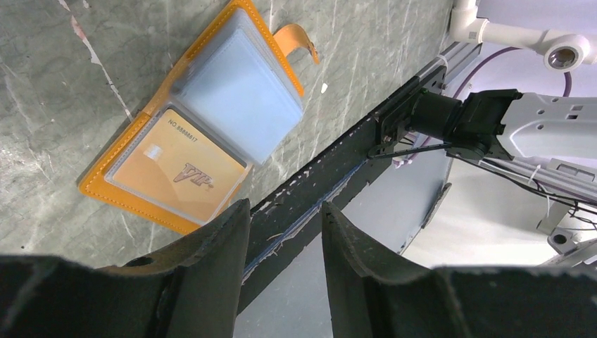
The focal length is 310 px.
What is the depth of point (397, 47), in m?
0.377
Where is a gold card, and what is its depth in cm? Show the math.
Pixel: (177, 170)
Edges: (155, 204), (207, 137)
Apparent size = √((207 - 155)² + (204 - 137)²) = 85 px
Physical size ≈ 5.7 cm
Distance = focal length · physical size / apparent size = 310 · 5.7 / 85 = 20.8 cm
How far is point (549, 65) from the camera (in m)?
0.384
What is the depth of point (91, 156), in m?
0.173
